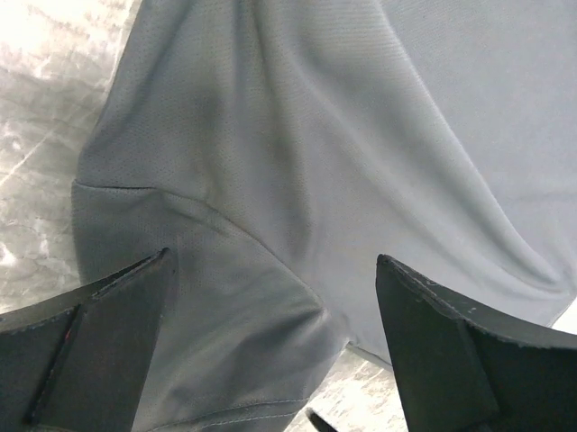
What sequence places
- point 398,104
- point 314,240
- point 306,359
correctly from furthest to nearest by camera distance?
point 306,359 → point 314,240 → point 398,104

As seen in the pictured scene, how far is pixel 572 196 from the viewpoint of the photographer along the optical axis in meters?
0.337

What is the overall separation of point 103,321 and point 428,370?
8.8 cm

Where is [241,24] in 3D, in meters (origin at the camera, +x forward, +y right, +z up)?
(0.132, -0.017, 0.073)

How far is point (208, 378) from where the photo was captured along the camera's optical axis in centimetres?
20.1

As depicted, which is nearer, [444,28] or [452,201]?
[444,28]

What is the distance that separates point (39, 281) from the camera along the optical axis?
0.138m

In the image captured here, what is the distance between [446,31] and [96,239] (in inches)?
7.67

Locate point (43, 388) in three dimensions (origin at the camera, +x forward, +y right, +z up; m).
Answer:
(0.072, -0.050, -0.035)

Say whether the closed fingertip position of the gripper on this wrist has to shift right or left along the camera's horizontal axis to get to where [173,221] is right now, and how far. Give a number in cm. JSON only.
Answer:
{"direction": "left", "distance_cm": 4.4}

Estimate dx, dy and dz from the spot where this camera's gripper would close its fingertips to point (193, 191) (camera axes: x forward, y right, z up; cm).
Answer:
(0.4, -3.5, 2.9)

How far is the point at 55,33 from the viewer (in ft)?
0.357

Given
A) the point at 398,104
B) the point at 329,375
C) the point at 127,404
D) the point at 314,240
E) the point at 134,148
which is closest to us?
the point at 127,404

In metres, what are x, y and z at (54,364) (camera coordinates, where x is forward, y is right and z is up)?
(0.075, -0.050, -0.032)

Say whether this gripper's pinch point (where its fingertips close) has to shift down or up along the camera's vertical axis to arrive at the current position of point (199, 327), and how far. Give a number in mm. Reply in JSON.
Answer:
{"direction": "down", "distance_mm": 40}

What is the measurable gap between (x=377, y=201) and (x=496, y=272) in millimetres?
178

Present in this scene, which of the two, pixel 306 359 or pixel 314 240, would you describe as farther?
pixel 306 359

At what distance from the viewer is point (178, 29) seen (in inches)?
4.88

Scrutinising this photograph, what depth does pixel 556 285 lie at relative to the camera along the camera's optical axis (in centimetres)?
40.3

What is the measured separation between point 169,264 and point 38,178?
57mm

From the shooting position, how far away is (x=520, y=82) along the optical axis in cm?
22.6

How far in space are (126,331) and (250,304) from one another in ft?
0.306

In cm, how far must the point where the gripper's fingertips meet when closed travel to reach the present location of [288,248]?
4.3

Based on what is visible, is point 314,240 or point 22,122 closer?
point 22,122

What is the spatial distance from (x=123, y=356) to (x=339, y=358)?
0.192 metres

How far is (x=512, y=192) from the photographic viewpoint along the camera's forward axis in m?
0.279

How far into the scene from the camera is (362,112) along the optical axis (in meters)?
0.171
